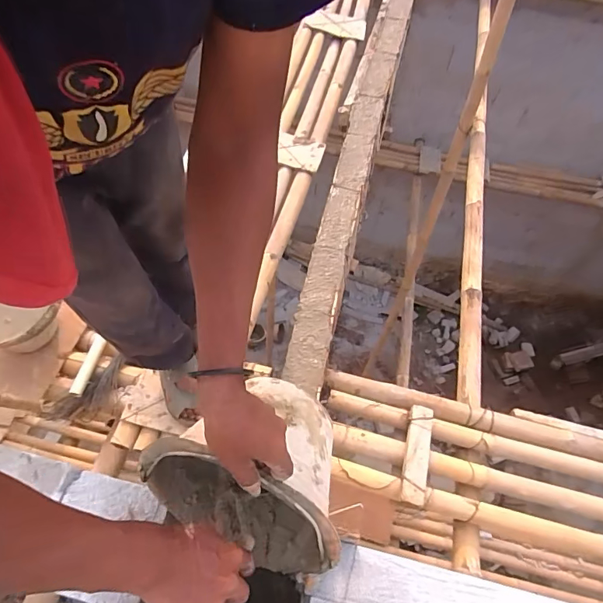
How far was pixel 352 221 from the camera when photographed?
1.476 meters

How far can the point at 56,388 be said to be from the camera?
122.4 cm

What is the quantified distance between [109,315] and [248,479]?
17.96 inches

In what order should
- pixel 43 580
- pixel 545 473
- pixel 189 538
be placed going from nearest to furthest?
pixel 43 580
pixel 189 538
pixel 545 473

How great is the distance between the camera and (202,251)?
38.2 centimetres

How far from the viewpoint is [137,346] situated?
0.875 m

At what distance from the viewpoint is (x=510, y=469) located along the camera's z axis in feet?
4.057

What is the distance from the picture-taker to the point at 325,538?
1.590ft

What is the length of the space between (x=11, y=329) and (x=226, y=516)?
878 millimetres

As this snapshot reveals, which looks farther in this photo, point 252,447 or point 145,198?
point 145,198

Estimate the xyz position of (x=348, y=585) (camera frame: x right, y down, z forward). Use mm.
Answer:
(67, 404, 625)

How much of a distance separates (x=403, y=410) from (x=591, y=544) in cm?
57.4

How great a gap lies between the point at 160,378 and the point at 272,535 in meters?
0.660

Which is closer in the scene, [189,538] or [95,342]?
[189,538]

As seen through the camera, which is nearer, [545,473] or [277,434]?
[277,434]

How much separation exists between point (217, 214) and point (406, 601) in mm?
598

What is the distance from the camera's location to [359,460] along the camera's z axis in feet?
4.005

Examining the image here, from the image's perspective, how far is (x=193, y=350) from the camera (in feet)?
3.672

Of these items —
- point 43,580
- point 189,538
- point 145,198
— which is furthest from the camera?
point 145,198

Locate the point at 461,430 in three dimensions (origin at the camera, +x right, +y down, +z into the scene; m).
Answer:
(0.458, 0.367, 1.254)

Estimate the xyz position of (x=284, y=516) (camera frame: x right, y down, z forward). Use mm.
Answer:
(-25, 305, 624)

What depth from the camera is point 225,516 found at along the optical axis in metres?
0.624

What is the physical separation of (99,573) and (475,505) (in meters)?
1.040
